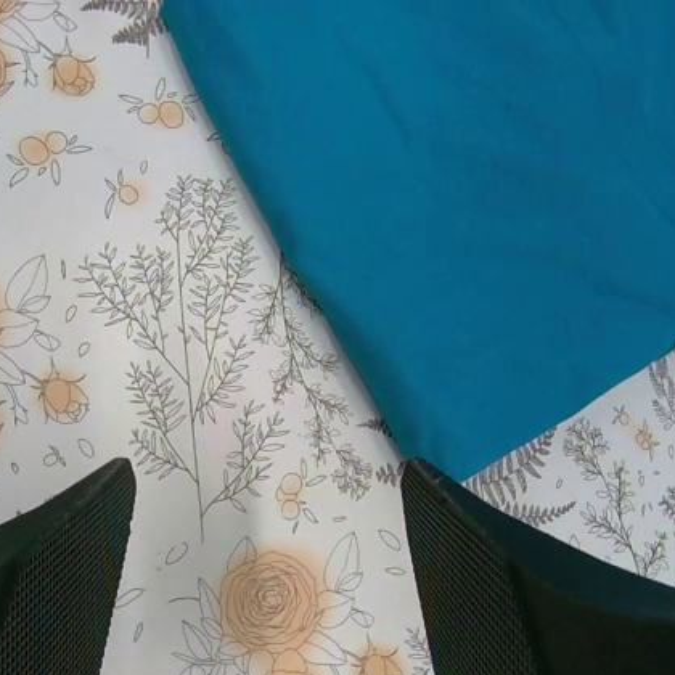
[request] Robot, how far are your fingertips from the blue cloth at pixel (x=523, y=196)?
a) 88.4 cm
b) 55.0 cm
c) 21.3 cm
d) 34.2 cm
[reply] c)
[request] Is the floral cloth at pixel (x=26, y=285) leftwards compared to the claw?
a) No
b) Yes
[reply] b)
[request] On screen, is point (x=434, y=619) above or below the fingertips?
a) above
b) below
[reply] b)
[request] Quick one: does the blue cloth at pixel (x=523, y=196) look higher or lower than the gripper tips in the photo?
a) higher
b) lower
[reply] a)
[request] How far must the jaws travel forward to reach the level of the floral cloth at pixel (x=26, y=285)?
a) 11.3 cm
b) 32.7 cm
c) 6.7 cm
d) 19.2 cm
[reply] a)
